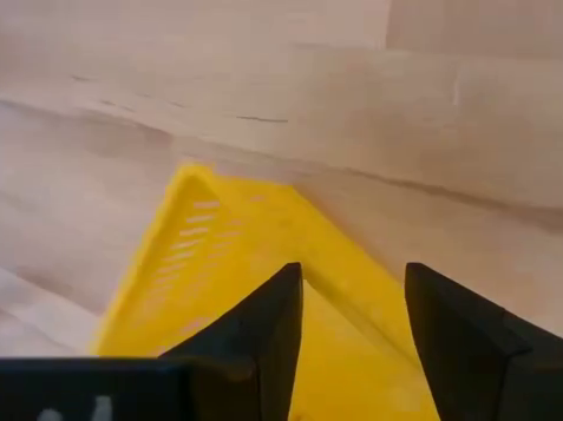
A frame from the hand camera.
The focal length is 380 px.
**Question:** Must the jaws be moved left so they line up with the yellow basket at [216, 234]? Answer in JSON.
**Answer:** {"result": true}

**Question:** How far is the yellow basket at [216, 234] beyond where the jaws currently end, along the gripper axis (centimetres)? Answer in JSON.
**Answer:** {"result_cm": 8.2}

